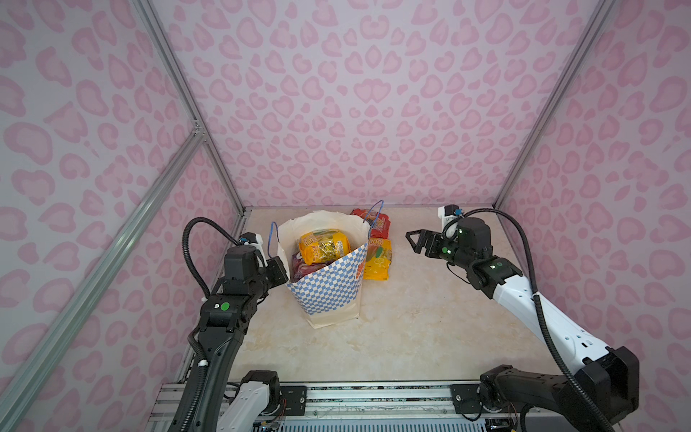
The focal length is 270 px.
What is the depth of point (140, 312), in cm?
71.2
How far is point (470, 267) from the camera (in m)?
0.593
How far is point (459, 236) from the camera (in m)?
0.620
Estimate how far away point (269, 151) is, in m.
1.045
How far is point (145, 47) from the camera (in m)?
0.718
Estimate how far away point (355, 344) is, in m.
0.847
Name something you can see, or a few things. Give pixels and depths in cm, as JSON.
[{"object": "purple Fox's candy bag", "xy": [299, 269], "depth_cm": 86.9}, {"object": "diagonal aluminium frame bar", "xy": [86, 293], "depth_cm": 53.0}]
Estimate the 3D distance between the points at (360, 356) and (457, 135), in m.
0.849
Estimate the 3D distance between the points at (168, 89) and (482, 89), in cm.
97.8
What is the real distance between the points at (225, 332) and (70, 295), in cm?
34.8
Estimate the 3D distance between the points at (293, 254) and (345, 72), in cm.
61.2
